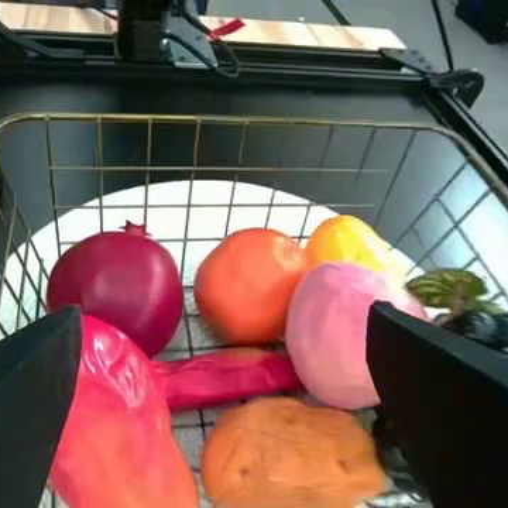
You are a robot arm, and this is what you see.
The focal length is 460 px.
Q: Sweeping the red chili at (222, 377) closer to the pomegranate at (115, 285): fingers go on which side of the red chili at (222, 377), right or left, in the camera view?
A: Right.
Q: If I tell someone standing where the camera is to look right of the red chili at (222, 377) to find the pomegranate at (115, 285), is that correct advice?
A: No.
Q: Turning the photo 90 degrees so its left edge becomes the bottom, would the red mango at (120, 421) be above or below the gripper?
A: Below.
